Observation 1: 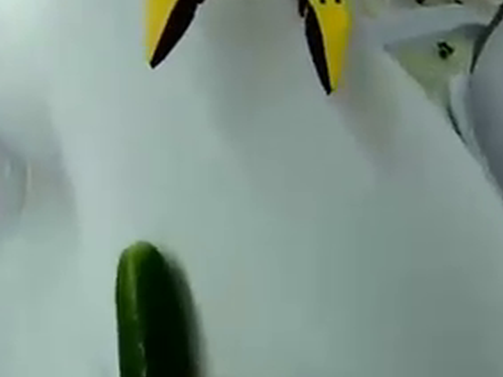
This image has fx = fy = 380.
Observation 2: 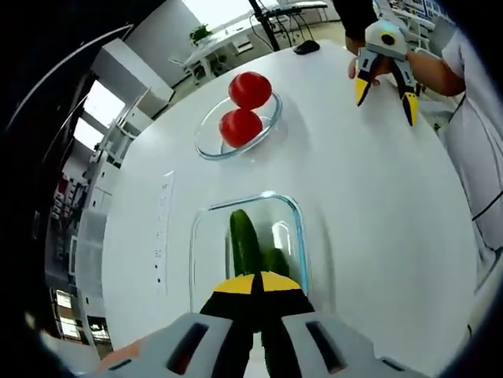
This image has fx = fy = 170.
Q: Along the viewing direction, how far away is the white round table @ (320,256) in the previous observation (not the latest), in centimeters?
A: about 20.1 centimetres
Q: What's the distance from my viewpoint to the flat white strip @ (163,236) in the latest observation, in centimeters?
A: about 31.7 centimetres
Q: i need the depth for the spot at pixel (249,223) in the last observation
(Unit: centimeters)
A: about 18.1 centimetres
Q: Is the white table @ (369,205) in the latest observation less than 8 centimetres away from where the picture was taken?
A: no
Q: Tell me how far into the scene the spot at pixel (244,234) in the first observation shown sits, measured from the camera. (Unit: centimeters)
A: about 20.7 centimetres
